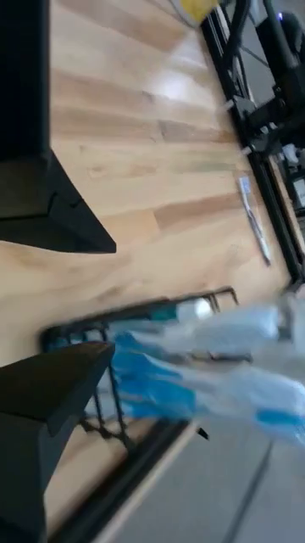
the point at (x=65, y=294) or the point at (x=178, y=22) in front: The point at (x=65, y=294).
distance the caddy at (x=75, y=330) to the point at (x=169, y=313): 8.1 centimeters.
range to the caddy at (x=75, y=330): 23.5 centimeters.
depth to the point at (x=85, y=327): 23.7 centimeters.
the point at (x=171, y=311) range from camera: 22.7 centimeters.
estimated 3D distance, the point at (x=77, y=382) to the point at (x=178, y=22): 69.5 centimeters.
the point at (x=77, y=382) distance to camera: 7.3 centimeters.
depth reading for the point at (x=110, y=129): 34.3 centimeters.
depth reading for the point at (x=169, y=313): 22.6 centimeters.
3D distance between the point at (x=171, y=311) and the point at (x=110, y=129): 25.1 centimeters.
